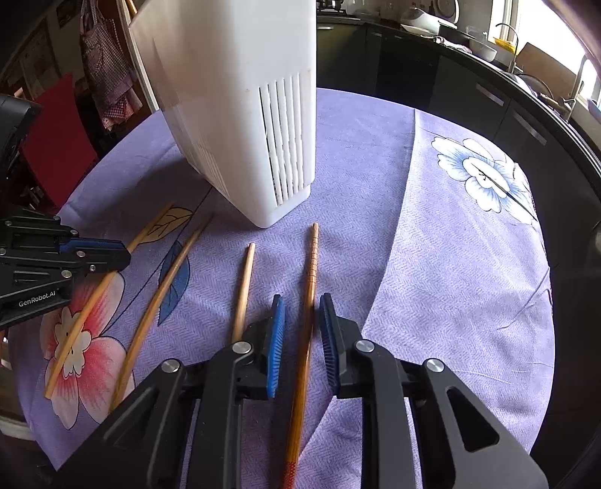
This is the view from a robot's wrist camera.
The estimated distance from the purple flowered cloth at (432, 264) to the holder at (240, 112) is 14 cm.
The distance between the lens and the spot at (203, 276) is 14 cm.
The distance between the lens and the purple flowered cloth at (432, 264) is 14 cm.
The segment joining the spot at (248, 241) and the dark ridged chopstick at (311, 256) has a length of 4 cm.
